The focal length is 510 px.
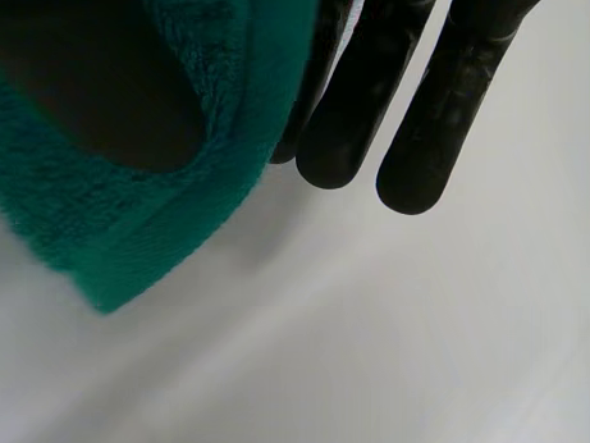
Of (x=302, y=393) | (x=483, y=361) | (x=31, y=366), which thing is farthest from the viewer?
(x=483, y=361)

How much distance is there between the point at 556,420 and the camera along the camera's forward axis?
28.5 cm

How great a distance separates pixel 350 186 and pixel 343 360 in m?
0.068

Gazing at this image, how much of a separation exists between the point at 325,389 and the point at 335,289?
0.119 feet

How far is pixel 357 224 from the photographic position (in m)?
0.206

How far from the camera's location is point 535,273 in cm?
28.9

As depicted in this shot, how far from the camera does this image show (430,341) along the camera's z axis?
0.226 meters

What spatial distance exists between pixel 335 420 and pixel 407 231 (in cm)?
8.5

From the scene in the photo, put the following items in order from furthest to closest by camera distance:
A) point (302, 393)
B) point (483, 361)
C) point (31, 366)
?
point (483, 361), point (302, 393), point (31, 366)

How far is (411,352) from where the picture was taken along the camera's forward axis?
0.218 meters

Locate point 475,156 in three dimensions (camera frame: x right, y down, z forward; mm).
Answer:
(93, -34, 266)

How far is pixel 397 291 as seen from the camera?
21.6cm

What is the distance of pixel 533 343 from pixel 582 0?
10.90 inches

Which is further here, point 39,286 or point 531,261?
point 531,261

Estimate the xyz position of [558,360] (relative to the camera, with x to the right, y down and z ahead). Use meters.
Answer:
(0.146, 0.077, 0.294)

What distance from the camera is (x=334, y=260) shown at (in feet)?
0.643

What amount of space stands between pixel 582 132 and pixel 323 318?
263mm

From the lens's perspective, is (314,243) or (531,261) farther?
(531,261)

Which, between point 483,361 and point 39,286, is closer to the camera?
point 39,286

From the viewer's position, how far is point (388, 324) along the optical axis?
0.211 m

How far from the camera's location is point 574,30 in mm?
370

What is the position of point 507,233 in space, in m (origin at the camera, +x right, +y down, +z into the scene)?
(0.111, 0.006, 0.274)

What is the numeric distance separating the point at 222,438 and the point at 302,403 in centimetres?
3.3
